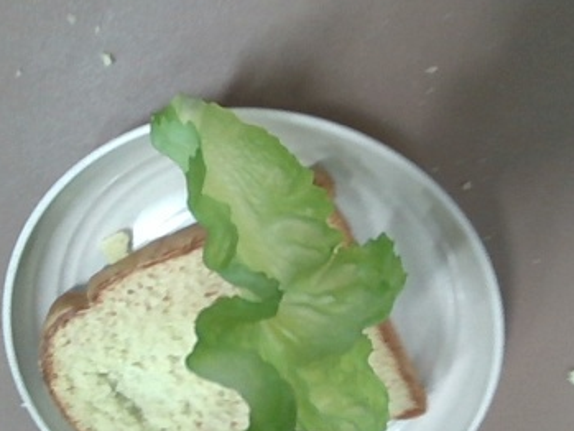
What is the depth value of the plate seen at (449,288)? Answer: I'd estimate 260 mm.
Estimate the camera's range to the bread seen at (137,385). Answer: Depth: 272 mm.
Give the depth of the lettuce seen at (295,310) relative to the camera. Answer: The lettuce seen at (295,310) sits about 172 mm away.
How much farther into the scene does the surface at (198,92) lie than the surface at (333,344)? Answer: The surface at (198,92) is farther by 78 mm.
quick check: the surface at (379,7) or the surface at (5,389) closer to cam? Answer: The surface at (379,7), I think.
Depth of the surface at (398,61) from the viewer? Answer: Maybe 238 mm.
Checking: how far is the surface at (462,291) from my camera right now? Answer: Around 257 mm.
